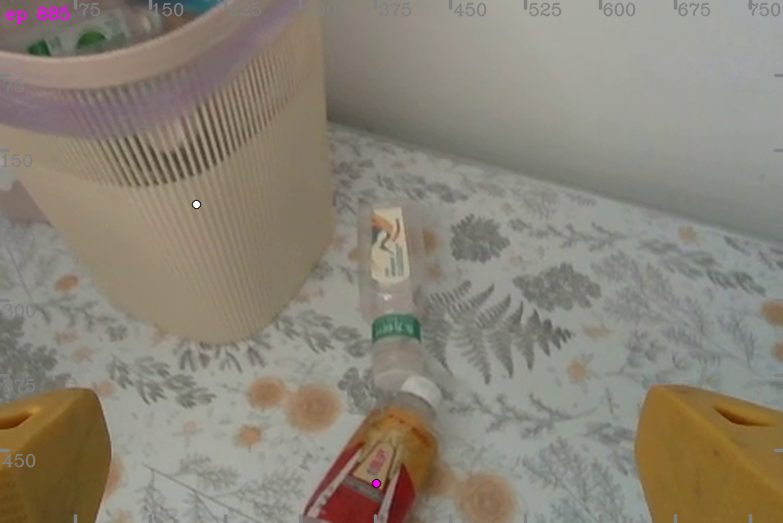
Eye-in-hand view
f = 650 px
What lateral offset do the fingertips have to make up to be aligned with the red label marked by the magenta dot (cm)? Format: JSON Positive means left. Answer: {"left_cm": -0.4}
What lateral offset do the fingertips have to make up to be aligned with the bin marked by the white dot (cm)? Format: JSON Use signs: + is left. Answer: {"left_cm": 11.9}
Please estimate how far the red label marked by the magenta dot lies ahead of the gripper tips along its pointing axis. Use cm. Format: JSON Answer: {"result_cm": 21.2}
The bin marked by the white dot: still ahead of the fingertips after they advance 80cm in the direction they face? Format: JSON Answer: {"result": false}
